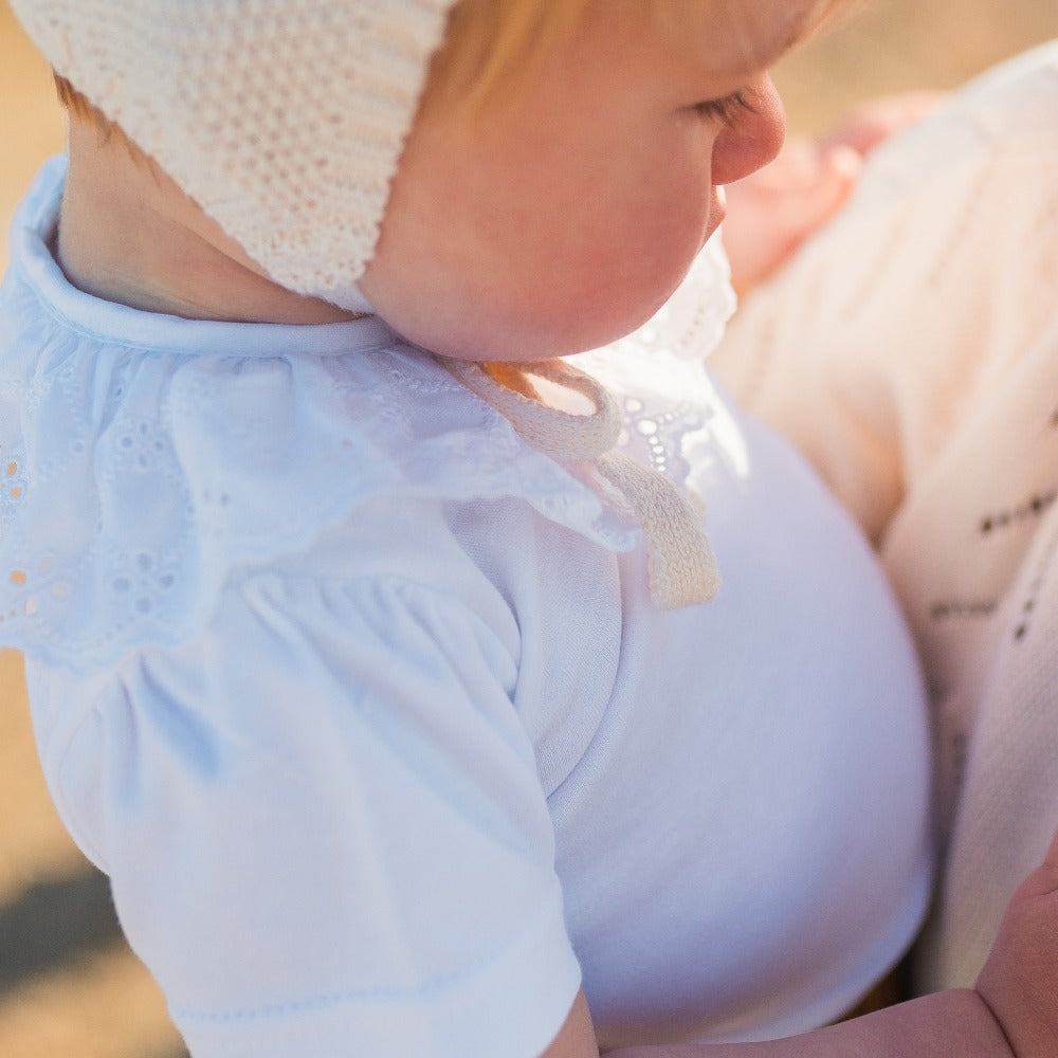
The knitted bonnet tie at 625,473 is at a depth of 17.0 inches.
